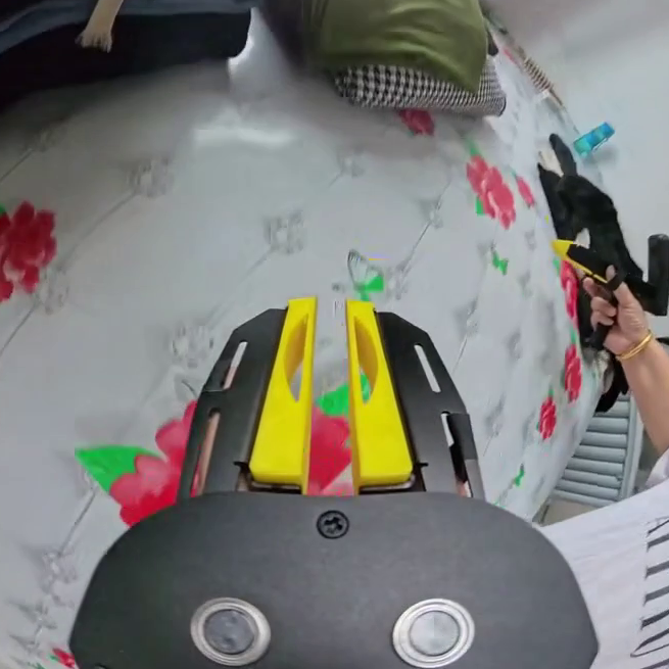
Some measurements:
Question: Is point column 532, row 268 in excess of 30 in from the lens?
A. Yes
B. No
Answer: B.

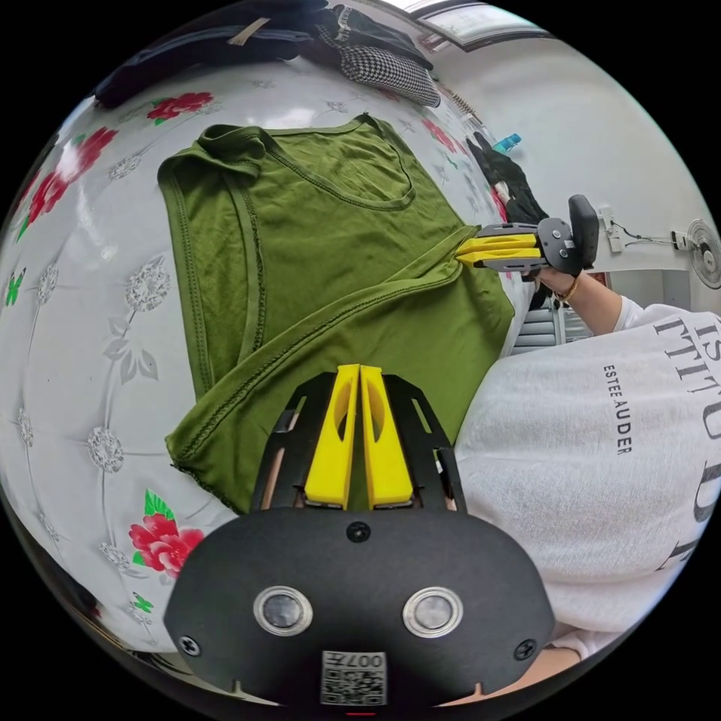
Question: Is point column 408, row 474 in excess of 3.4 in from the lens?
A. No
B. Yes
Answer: A.

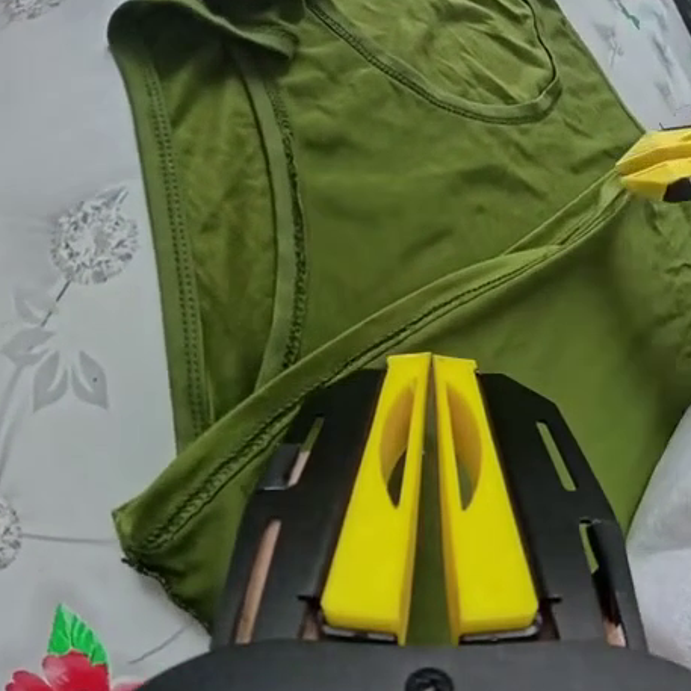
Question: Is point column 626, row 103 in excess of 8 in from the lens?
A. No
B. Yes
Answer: B.

